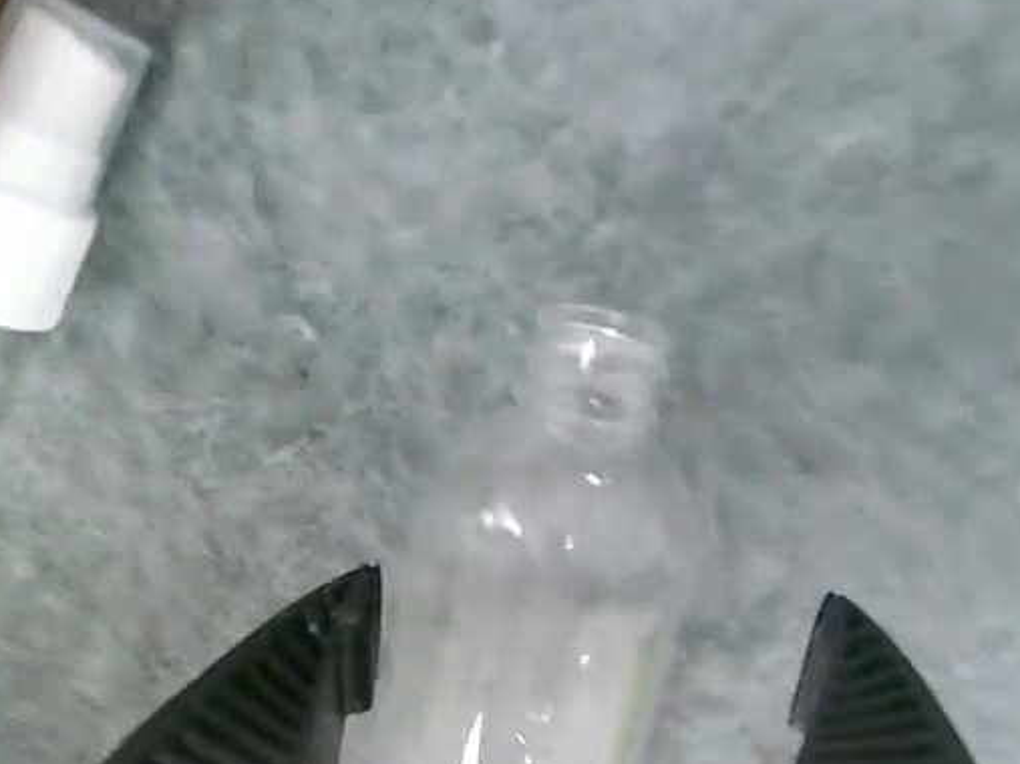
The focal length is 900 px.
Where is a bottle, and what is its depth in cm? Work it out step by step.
Location: (556, 553)
Edges: (399, 586), (658, 680)
Apparent size = sqrt((658 - 399)^2 + (680 - 586)^2) = 276 px
Real size: about 5.2 cm
Depth = focal length * real size / apparent size = 900 * 5.2 / 276 = 17.0 cm
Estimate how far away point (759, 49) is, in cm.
13.0
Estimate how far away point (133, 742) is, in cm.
9.4
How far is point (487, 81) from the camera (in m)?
0.131
